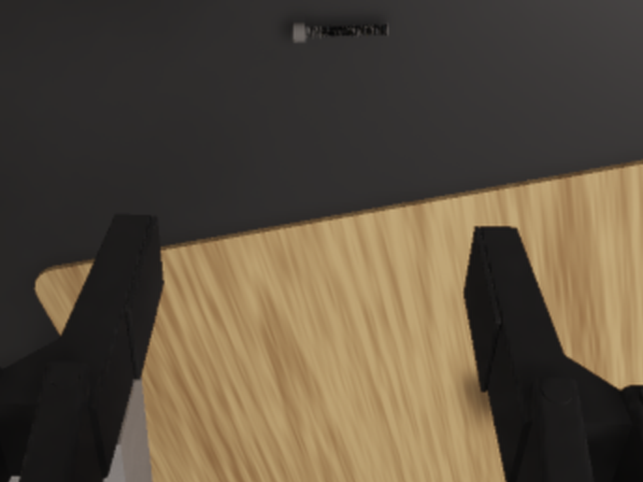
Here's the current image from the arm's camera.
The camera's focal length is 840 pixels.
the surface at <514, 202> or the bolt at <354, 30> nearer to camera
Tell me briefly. I'd say the bolt at <354, 30>.
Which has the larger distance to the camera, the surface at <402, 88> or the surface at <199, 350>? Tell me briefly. The surface at <199, 350> lies farther out.
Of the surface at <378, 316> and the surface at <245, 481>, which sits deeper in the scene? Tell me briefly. It's the surface at <245, 481>.
